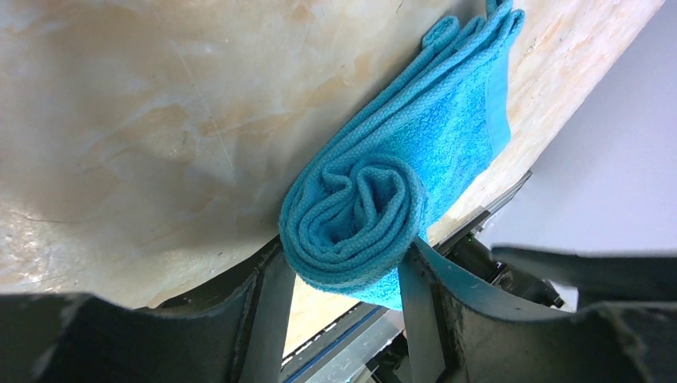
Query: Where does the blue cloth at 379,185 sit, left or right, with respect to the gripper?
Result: Right.
